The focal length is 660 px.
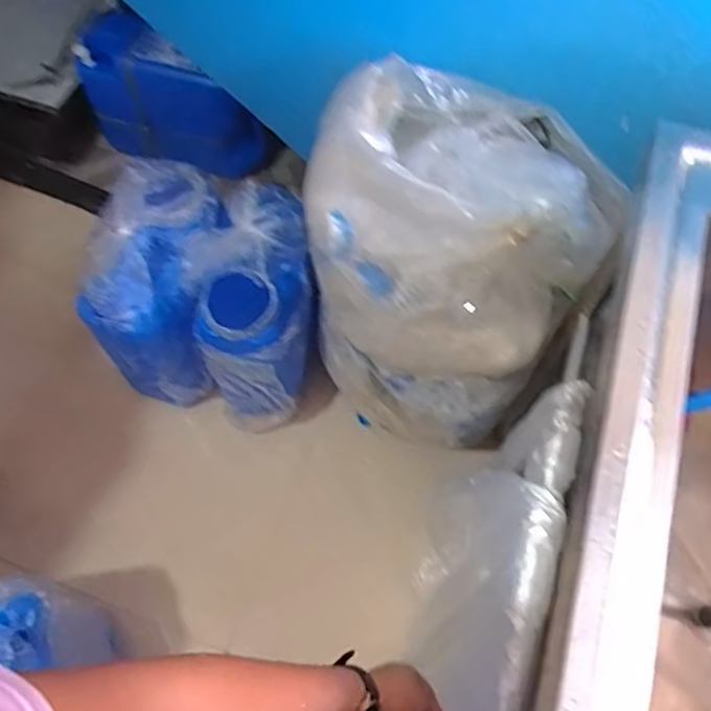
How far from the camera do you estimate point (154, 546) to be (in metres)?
1.44

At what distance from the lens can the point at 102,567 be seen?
142.0 cm

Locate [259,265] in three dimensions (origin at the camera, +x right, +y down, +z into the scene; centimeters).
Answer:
(-16.1, -15.2, 111.5)

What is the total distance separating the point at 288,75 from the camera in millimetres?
1554

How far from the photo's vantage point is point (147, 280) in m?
1.16

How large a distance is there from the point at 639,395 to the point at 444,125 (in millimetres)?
560

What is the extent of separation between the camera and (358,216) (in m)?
0.88

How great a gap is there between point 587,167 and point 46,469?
125.1 cm

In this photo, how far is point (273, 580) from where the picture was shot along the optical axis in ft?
4.67

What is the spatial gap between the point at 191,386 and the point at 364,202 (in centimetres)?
72.4

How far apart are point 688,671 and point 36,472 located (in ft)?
4.23

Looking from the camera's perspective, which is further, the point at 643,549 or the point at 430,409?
the point at 430,409

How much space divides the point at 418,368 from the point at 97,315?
1.850 feet

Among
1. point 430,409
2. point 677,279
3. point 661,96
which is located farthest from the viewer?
point 430,409

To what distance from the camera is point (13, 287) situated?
1.59 meters

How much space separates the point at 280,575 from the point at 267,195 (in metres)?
0.80

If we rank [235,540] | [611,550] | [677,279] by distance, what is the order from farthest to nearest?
[235,540] → [677,279] → [611,550]

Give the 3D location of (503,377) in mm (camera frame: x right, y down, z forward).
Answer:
(224, 34, 1007)

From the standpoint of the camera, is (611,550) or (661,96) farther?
(661,96)

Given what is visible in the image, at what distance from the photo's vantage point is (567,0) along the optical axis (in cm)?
85.7

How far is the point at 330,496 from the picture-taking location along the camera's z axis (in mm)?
1471

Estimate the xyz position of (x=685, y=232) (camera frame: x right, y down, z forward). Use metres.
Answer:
(0.310, -0.116, 0.624)

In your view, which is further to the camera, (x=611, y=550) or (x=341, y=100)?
(x=341, y=100)
